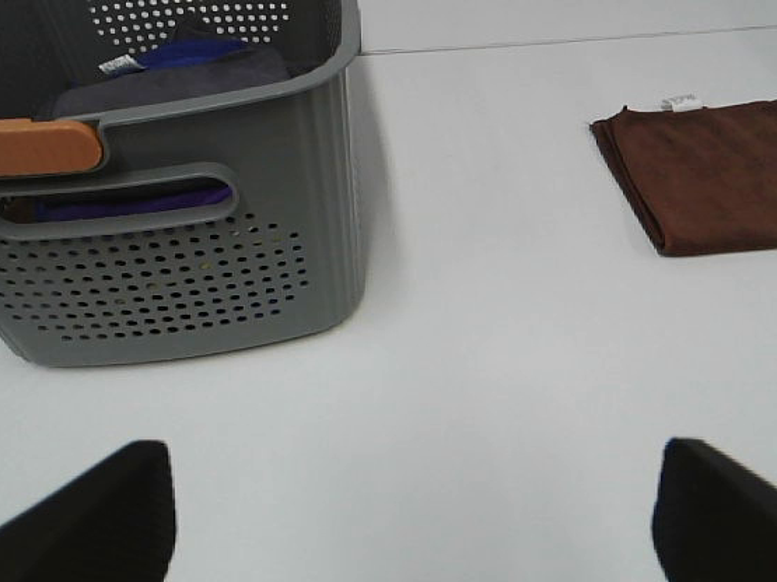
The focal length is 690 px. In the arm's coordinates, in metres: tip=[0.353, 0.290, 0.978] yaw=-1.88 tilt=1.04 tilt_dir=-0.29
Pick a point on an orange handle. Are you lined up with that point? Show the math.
Orange handle: at (34, 144)
Spot straight below the gripper: below the picture
Offset right in the picture ≈ -0.158 m
Offset up in the picture ≈ 0.182 m
Picture right, in the arm's axes = (cos(yaw), sin(yaw)) = (cos(-1.88), sin(-1.88)) = (-0.304, -0.953)
Picture up, in the arm's axes = (-sin(yaw), cos(yaw)) = (0.953, -0.304)
Move = offset right × picture right + offset up × picture up = -0.158 × (-0.304, -0.953) + 0.182 × (0.953, -0.304) = (0.221, 0.095) m
Target = tip + move = (0.353, 0.290) + (0.221, 0.095) = (0.574, 0.385) m
Length of the move = √(0.221² + 0.095²) = 0.241 m
Lined up (within 0.02 m)? 0.241 ≥ 0.02, so no
